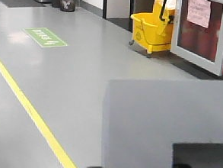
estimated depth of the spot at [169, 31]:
137.7 in
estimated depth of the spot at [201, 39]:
122.1 in
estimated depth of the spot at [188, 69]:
131.7 in
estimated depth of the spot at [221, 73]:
115.5 in
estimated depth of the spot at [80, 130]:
88.0 in
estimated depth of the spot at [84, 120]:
92.7 in
